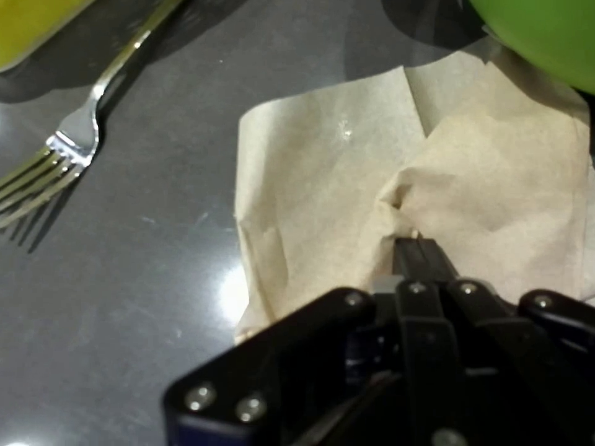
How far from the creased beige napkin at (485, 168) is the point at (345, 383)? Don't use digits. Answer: one hundred two millimetres
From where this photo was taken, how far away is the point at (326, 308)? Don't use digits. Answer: one hundred sixteen millimetres
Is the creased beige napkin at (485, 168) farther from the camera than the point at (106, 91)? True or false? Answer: false
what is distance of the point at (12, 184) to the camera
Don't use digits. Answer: two hundred twenty-three millimetres
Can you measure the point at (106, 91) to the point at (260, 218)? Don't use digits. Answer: one hundred two millimetres
